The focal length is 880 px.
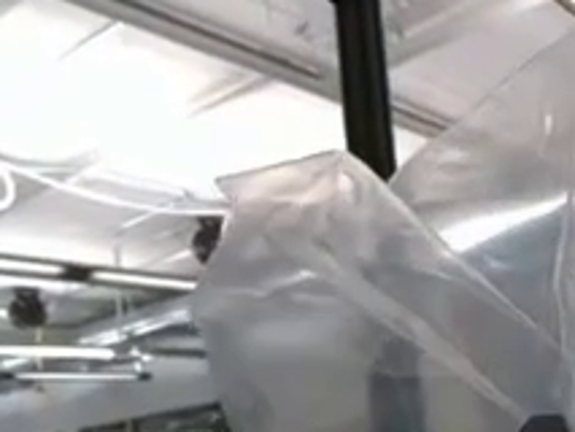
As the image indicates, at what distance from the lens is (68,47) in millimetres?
3790

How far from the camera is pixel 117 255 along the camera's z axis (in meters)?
5.38

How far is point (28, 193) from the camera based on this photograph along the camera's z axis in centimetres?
482.7

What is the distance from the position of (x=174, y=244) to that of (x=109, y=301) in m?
0.53

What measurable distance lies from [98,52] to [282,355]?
150.61 inches

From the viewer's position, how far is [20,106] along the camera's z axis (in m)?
4.16

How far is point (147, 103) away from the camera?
424.1cm

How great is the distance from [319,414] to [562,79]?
79 mm

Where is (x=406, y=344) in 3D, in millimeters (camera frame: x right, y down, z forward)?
(21, 23, 156)

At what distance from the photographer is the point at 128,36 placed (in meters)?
3.77

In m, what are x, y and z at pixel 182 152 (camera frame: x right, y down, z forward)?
(-0.496, -0.306, 4.642)

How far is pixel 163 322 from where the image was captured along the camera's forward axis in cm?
559.5

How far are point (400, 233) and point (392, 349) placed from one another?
21 millimetres

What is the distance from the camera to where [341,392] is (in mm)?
157

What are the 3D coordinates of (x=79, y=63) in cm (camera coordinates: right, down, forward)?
(-81.3, -60.8, 390.0)

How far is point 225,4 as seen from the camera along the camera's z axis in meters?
3.40
